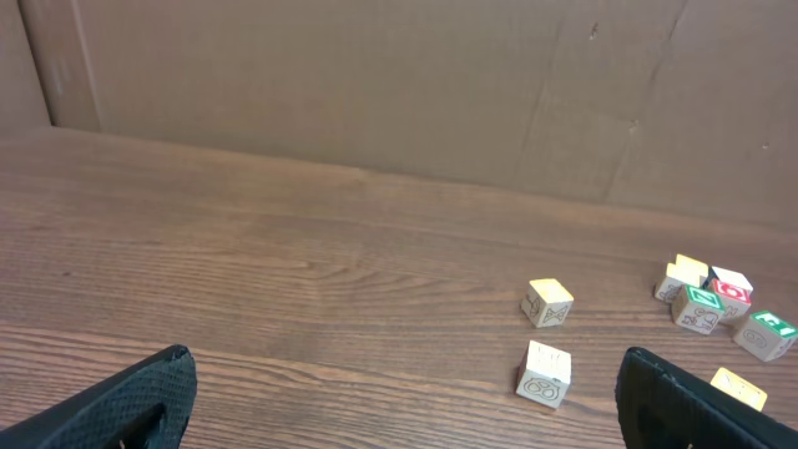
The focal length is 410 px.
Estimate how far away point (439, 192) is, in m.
0.581
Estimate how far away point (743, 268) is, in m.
0.505
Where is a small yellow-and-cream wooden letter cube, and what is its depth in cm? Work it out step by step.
Location: (546, 303)
Edge pixels: (521, 303), (571, 303)
Size in pixels = 571 - 521 = 50 px
Physical size: about 4.3 cm
Depth = focal length * physical size / size in pixels = 410 * 4.3 / 50 = 35.3 cm
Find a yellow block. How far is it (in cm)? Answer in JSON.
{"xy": [738, 384], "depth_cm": 29.3}
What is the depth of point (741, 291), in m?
0.401
